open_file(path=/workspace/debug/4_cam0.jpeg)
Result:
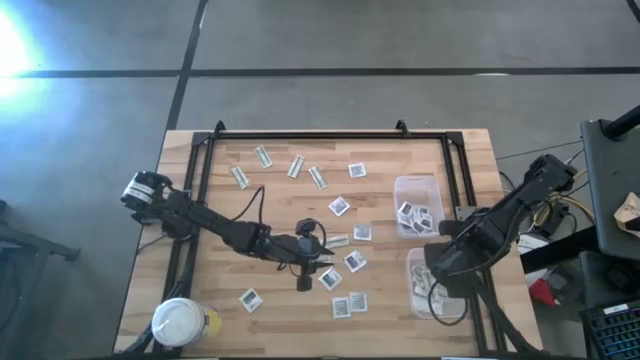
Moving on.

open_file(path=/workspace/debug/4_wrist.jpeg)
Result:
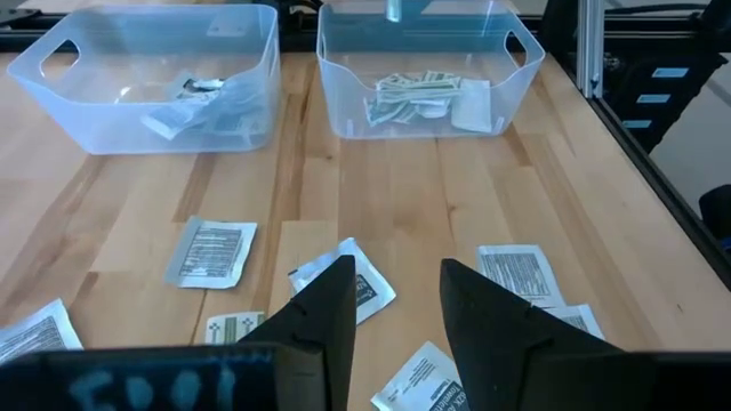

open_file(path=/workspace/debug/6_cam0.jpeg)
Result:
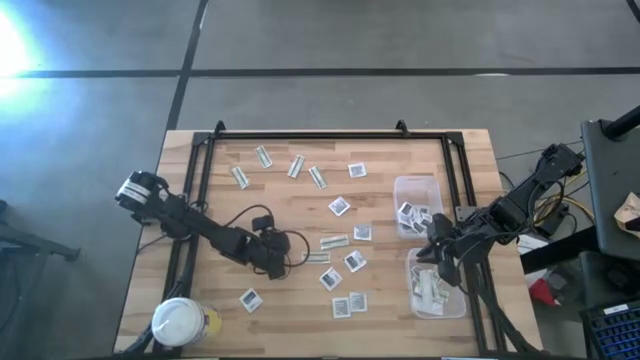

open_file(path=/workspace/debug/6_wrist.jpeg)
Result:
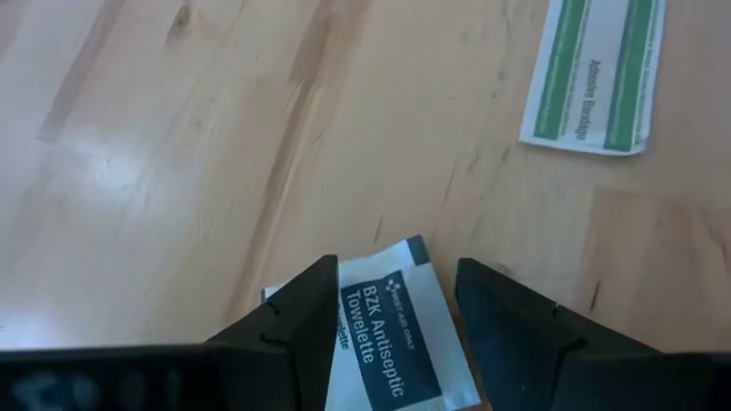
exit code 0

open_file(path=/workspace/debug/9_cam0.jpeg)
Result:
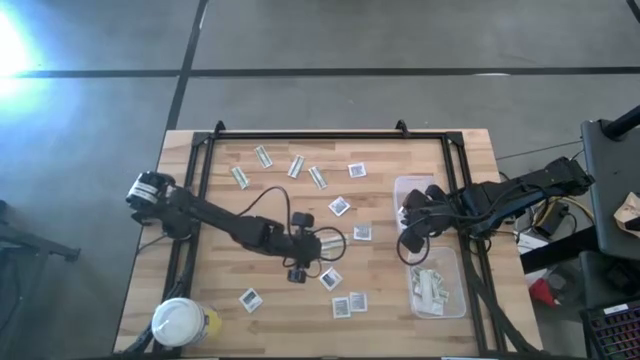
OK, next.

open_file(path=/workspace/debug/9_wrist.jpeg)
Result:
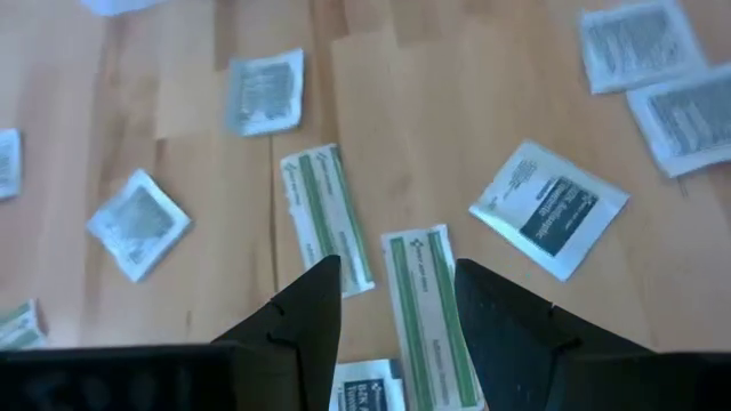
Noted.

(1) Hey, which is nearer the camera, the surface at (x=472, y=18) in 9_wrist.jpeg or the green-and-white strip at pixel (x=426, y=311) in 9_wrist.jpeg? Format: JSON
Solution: {"value": "green-and-white strip at pixel (x=426, y=311) in 9_wrist.jpeg"}
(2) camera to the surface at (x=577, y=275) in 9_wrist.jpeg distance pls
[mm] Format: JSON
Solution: {"value_mm": 173}
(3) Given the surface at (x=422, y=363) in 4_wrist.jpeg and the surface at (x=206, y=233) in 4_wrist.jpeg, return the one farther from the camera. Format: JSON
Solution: {"value": "surface at (x=206, y=233) in 4_wrist.jpeg"}
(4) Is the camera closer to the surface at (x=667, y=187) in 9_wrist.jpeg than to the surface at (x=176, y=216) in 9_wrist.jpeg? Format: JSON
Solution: {"value": true}
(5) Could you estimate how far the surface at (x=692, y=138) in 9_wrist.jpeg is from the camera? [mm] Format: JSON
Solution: {"value_mm": 179}
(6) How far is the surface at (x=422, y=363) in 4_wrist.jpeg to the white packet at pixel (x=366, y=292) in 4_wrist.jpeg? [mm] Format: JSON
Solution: {"value_mm": 57}
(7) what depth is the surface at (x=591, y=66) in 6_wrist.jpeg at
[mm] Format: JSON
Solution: {"value_mm": 104}
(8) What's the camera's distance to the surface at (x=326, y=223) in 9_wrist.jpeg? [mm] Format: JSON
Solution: {"value_mm": 208}
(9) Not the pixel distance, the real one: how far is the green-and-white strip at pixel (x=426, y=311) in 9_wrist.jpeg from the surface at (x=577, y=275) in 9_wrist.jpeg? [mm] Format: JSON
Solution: {"value_mm": 73}
